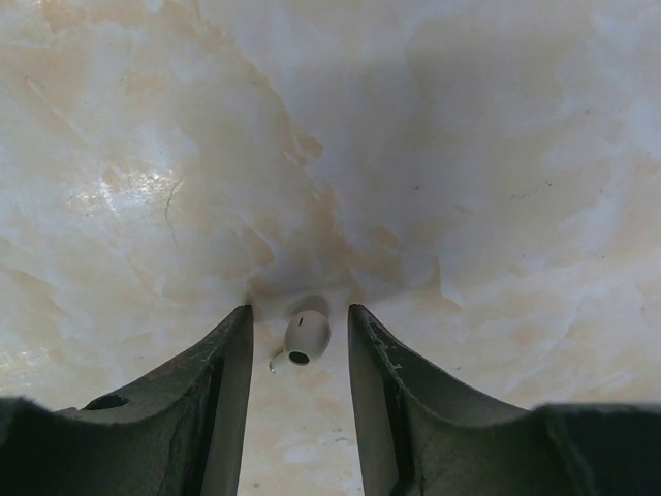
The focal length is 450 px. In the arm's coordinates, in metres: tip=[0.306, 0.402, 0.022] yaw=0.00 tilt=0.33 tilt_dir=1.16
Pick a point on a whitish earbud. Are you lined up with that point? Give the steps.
Whitish earbud: pixel (307, 335)
Spot straight below the gripper: (300, 312)
Offset right in the picture ≈ 0.002 m
Offset up in the picture ≈ -0.003 m
Picture right, in the arm's axes = (cos(yaw), sin(yaw)) = (cos(0.00), sin(0.00)) = (1.000, 0.000)
Picture up, in the arm's axes = (-sin(yaw), cos(yaw)) = (0.000, 1.000)
Move = offset right * picture right + offset up * picture up = 0.002 * (1.000, 0.000) + (-0.003) * (0.000, 1.000) = (0.002, -0.003) m
Goal = tip + move = (0.306, 0.402) + (0.002, -0.003) = (0.308, 0.399) m
Distance to move = sqrt(0.002^2 + (-0.003)^2) = 0.004 m
Lined up (within 0.02 m)? 0.004 < 0.02, so yes
